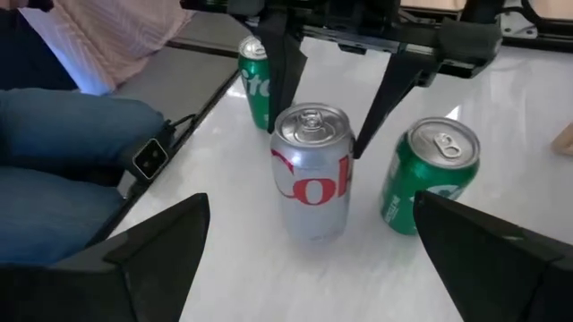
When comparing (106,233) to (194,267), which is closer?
(194,267)

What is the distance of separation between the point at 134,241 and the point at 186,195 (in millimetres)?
319

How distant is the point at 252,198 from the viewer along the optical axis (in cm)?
36.0

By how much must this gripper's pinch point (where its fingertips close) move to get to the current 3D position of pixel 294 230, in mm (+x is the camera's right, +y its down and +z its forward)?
(-2, 45, 150)

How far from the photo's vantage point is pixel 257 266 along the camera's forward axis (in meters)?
0.308

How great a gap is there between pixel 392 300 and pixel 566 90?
16.14 inches

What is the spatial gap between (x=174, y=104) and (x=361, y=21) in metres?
1.621

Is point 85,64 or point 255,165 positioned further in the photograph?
point 85,64

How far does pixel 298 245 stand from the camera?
31.7cm

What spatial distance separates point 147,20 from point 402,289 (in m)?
2.186

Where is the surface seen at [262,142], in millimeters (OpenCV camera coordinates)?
(-32, -23, 415)

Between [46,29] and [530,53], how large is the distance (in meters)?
1.944

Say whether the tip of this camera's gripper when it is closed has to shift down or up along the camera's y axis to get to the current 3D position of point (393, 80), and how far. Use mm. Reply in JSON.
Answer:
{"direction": "up", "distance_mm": 69}

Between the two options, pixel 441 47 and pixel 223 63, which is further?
pixel 223 63

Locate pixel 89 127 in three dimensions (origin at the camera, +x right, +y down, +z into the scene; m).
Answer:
(-0.414, -0.066, 0.612)

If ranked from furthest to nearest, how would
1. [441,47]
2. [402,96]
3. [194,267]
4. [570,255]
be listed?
1. [402,96]
2. [441,47]
3. [194,267]
4. [570,255]

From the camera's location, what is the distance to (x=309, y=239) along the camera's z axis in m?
0.257

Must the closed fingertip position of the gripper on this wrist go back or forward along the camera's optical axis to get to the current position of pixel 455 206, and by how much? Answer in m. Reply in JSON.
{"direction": "back", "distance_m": 0.020}

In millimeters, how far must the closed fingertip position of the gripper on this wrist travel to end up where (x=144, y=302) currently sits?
62

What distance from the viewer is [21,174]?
22.59 inches

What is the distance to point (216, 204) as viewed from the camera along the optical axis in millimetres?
360

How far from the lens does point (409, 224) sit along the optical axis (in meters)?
0.284

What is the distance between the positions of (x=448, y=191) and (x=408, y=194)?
0.033 metres

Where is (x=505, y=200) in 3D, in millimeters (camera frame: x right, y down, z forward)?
(247, 47, 323)

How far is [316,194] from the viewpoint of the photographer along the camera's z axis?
0.698 feet

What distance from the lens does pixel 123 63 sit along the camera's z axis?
1.827 metres

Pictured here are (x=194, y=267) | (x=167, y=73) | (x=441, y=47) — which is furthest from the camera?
(x=167, y=73)
